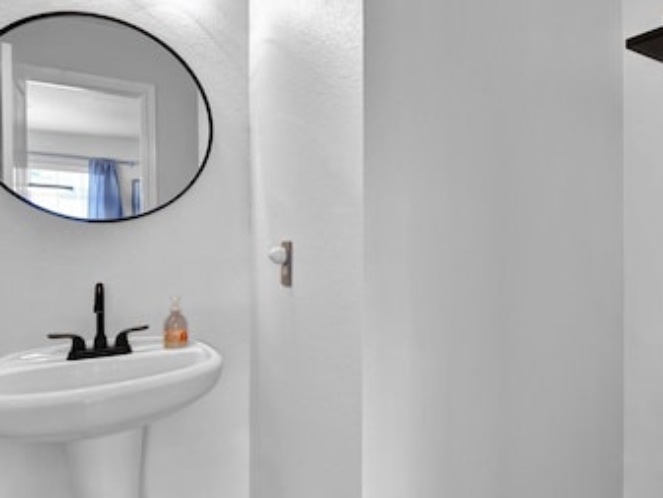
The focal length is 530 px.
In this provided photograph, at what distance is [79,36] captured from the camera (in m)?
1.69

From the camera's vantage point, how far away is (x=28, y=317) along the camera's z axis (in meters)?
1.66

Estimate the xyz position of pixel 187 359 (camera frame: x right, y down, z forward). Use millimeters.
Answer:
(-367, 301, 1576)

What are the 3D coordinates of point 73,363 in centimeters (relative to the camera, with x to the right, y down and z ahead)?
(-63, 29, 155)

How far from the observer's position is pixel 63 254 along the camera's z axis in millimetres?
1682

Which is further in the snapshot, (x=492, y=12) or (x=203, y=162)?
(x=203, y=162)

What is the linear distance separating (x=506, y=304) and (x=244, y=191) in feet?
3.34

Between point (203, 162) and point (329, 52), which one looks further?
point (203, 162)

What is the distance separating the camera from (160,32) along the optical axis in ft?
5.75

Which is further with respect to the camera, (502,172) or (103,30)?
(103,30)

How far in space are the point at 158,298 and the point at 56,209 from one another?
0.36 m

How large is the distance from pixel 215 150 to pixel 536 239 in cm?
109

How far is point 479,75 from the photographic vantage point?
1122 millimetres

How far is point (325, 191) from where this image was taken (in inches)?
47.8

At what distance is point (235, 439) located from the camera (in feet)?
6.09

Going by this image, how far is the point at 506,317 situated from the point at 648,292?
0.46 m

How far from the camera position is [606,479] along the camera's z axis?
132 centimetres

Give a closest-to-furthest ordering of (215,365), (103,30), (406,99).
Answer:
(406,99), (215,365), (103,30)

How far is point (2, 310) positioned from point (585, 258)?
5.07 feet

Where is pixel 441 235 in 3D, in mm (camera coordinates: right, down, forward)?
(239, -29, 1088)

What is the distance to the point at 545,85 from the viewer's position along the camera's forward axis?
3.96 feet

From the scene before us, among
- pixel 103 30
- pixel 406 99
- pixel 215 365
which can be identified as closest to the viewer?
pixel 406 99

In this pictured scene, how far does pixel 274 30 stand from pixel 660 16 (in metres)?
1.08
